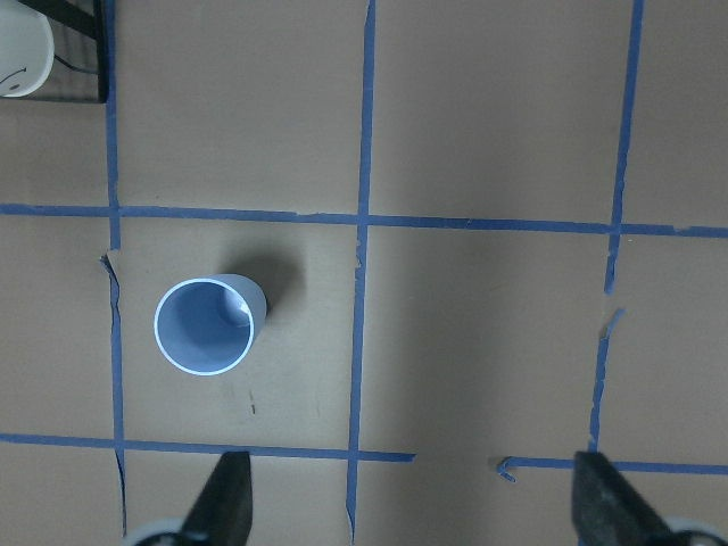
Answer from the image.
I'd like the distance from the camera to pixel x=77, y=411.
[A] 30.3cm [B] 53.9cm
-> [B] 53.9cm
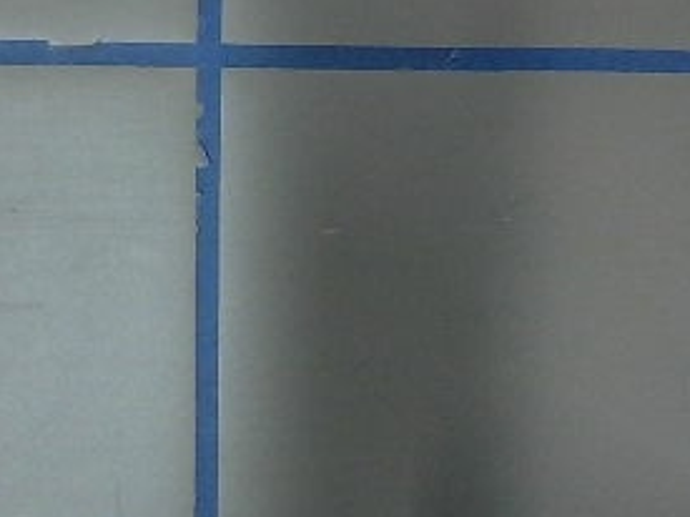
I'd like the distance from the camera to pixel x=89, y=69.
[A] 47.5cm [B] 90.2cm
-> [A] 47.5cm
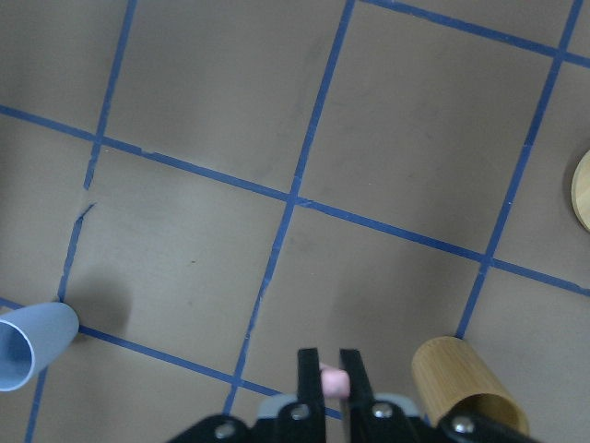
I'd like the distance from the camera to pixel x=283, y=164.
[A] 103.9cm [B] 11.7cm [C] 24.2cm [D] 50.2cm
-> [D] 50.2cm
